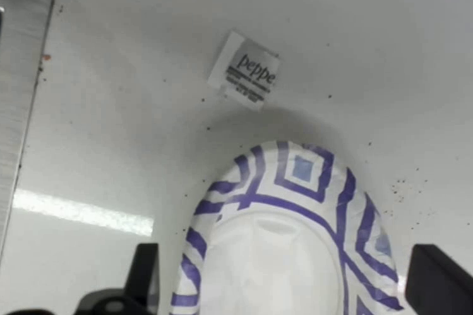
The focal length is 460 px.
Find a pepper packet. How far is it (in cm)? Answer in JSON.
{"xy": [247, 71], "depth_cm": 21.5}
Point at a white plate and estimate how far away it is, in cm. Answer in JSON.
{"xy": [267, 285], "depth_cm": 25.5}
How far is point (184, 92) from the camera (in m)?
0.21
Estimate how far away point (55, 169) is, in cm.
21.8
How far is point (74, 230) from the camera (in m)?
0.23
